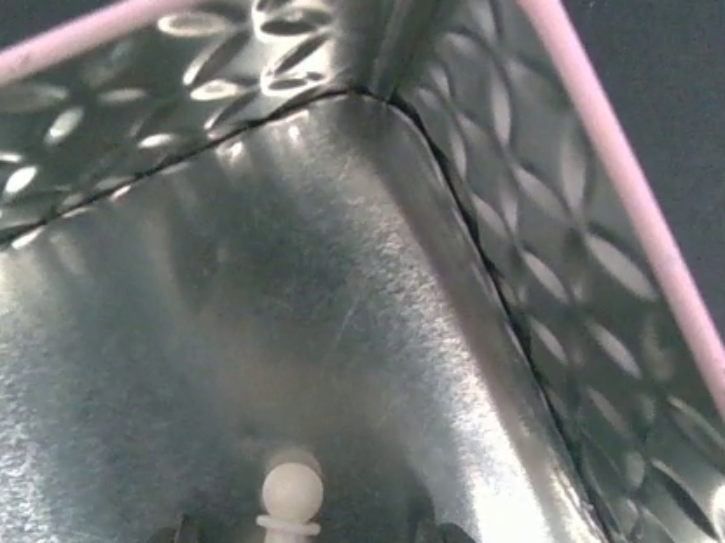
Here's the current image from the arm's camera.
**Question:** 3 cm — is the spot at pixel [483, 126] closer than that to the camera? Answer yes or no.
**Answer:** No.

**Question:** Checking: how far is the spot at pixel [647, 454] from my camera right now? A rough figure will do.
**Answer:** About 8 cm.

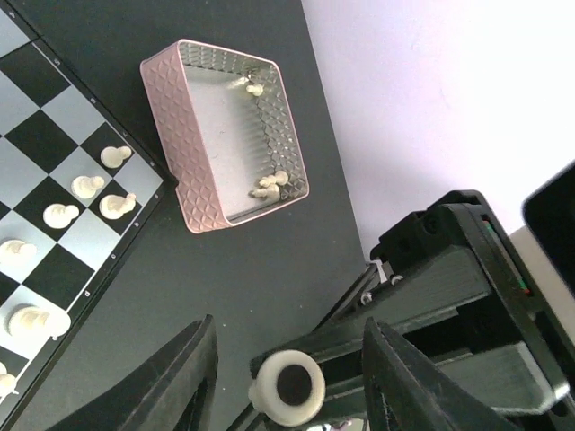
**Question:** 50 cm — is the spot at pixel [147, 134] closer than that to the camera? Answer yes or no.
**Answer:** Yes.

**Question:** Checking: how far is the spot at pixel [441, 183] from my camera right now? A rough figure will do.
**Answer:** About 65 cm.

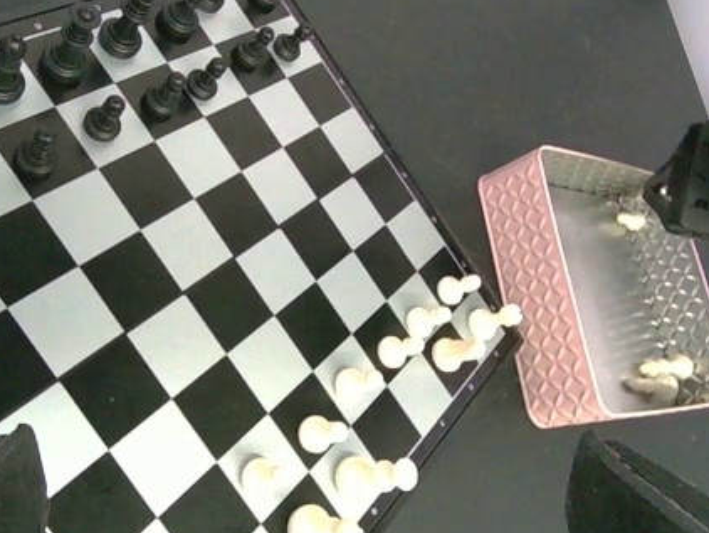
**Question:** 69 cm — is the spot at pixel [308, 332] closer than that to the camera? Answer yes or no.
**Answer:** Yes.

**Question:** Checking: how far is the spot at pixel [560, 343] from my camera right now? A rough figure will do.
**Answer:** About 40 cm.

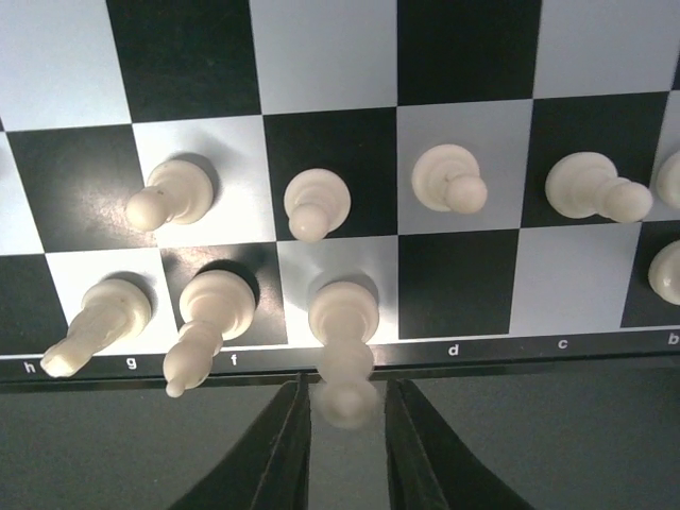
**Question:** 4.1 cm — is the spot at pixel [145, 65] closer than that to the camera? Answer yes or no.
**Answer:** No.

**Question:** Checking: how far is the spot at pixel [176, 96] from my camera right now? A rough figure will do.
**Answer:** About 10 cm.

